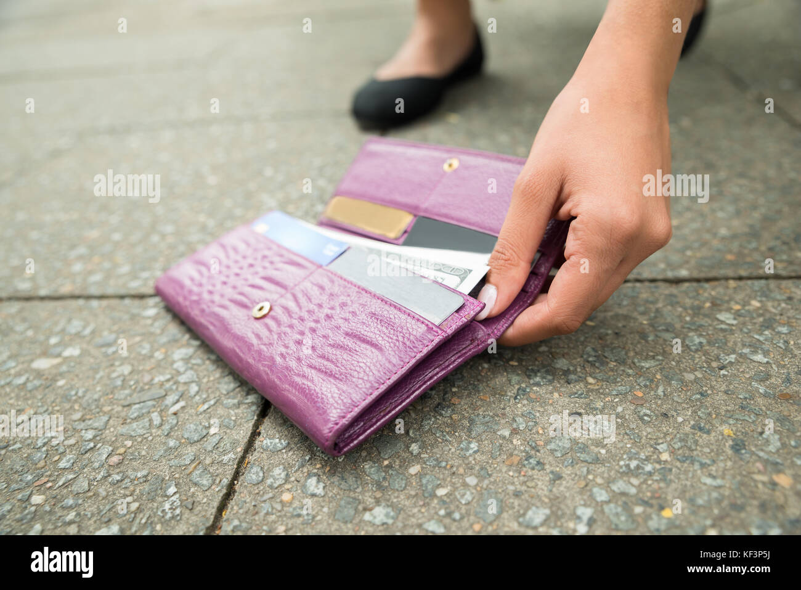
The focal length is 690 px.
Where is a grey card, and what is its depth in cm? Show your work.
Location: (397, 283)
Edge pixels: (337, 258), (454, 310)
Size in pixels = sqrt((454 - 337)^2 + (310 - 258)^2) = 128 px
Actual size: about 8.5 cm
Depth = focal length * actual size / size in pixels = 690 * 8.5 / 128 = 45.8 cm
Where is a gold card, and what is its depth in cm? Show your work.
Location: (368, 216)
Edge pixels: (326, 207), (408, 225)
Size in pixels = sqrt((408 - 326)^2 + (225 - 207)^2) = 84 px
Actual size: about 6.6 cm
Depth = focal length * actual size / size in pixels = 690 * 6.6 / 84 = 54.2 cm
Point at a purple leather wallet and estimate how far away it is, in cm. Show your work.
Location: (338, 317)
Edge pixels: (232, 365), (559, 221)
Size in pixels = sqrt((559 - 232)^2 + (365 - 221)^2) = 357 px
Actual size: about 23.7 cm
Depth = focal length * actual size / size in pixels = 690 * 23.7 / 357 = 45.8 cm
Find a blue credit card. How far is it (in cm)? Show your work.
Location: (299, 237)
Edge pixels: (257, 219), (339, 254)
Size in pixels = sqrt((339 - 257)^2 + (254 - 219)^2) = 89 px
Actual size: about 6.7 cm
Depth = focal length * actual size / size in pixels = 690 * 6.7 / 89 = 51.9 cm
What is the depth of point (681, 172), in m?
0.68
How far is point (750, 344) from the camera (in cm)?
46.4
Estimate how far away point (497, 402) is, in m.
0.45
